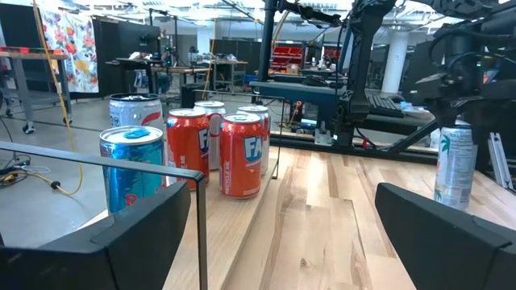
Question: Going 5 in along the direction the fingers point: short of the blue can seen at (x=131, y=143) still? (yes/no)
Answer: no

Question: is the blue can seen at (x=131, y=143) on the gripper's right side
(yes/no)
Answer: no

